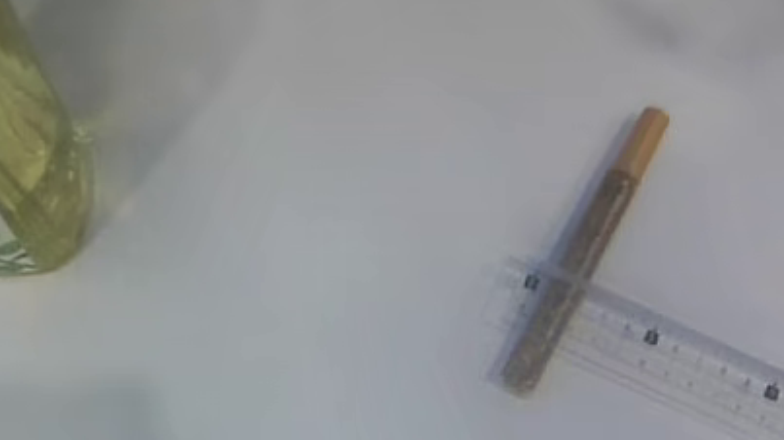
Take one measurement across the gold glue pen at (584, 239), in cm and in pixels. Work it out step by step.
Physical size ≈ 13.1 cm
Opposite edges: (510, 391), (649, 108)
Size in the image = sqrt((649 - 510)^2 + (391 - 108)^2) = 315 px
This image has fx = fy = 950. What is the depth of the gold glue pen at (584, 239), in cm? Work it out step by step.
Distance from the camera = focal length * physical size / size in the image = 950 * 13.1 / 315 = 39.5 cm
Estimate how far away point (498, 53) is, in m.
0.39
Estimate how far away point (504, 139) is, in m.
0.38
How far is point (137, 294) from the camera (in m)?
0.35
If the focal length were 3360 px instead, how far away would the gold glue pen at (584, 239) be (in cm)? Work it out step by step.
Distance from the camera = focal length * physical size / size in the image = 3360 * 13.1 / 315 = 139.7 cm
